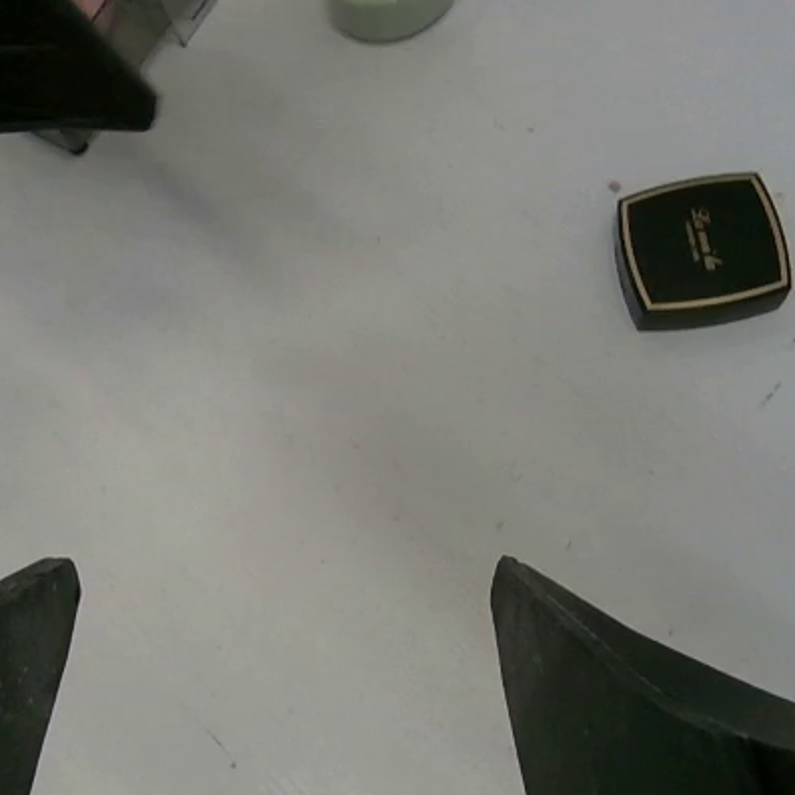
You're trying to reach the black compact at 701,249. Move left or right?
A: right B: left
A

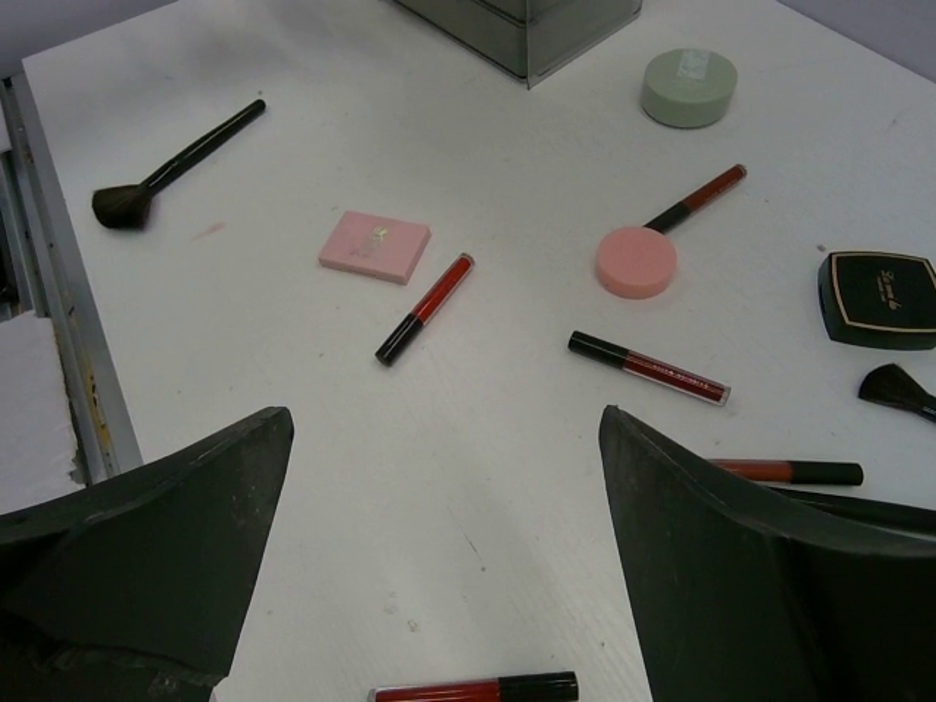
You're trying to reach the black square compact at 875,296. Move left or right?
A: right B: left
A

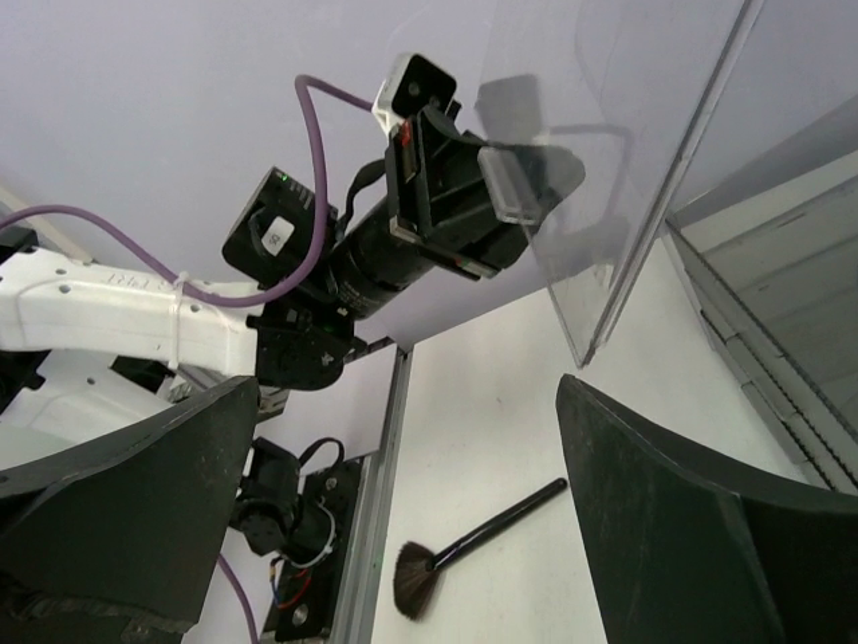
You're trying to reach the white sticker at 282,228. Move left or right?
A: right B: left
B

